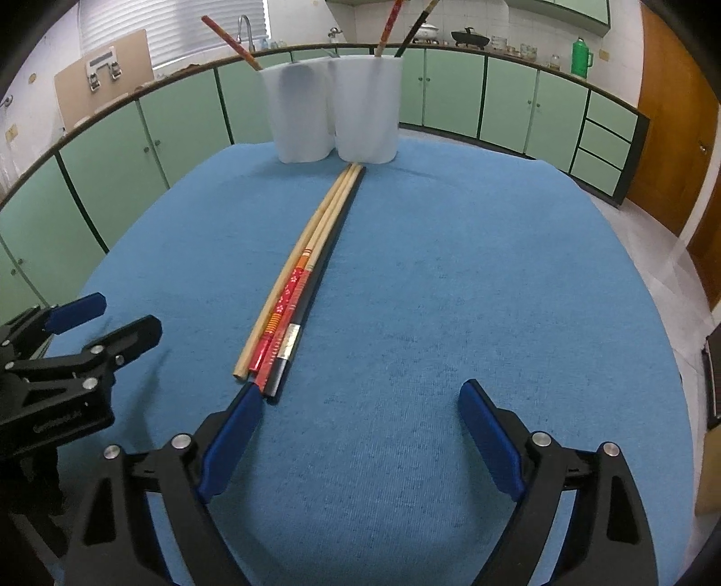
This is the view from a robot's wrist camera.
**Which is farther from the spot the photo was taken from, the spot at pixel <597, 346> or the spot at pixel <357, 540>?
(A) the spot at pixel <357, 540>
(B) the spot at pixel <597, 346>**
B

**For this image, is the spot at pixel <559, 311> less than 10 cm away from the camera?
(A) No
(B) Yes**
A

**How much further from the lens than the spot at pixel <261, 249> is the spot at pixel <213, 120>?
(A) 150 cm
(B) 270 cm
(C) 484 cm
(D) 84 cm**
D

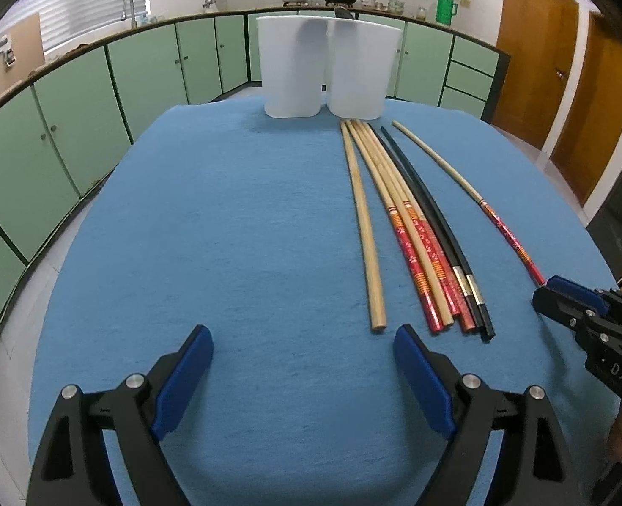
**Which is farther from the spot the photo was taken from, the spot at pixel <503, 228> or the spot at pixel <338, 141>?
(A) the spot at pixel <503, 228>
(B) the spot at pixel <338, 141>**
B

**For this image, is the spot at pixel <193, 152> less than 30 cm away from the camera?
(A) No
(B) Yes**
B

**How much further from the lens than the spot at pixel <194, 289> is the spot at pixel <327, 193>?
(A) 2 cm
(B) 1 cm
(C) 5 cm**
C

